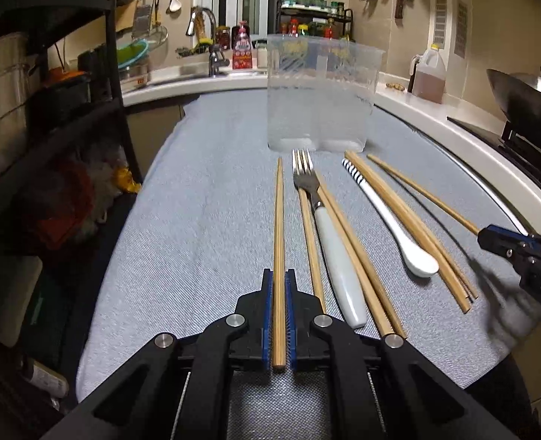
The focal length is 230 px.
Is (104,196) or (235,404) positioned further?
(104,196)

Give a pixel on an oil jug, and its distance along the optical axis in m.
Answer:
(429, 74), 0.572 m

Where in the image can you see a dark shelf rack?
(55, 124)

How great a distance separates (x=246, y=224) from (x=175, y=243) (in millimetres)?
59

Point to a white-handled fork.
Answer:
(328,237)

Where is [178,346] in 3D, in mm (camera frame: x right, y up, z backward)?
(-32, -43, -65)

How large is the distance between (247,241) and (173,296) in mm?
69

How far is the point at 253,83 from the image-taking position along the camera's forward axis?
654 mm

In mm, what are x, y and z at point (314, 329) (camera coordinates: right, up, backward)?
(15, -39, -74)

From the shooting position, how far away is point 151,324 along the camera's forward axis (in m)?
0.12

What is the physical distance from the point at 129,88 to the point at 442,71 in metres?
1.41

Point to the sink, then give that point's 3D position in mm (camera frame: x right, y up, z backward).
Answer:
(189, 76), at (-437, 753, -989)

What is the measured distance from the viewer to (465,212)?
0.20 meters

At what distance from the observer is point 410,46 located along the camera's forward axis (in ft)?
2.06

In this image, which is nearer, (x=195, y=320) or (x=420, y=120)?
(x=195, y=320)

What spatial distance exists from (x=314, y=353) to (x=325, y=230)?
0.11 m

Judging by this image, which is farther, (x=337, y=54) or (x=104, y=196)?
(x=104, y=196)

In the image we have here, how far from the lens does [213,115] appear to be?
441mm

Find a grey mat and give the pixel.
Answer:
[205, 218]

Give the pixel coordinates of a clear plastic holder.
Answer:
[322, 94]

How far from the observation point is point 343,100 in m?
0.26

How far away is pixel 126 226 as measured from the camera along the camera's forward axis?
0.18 m

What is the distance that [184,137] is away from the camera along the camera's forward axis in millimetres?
351
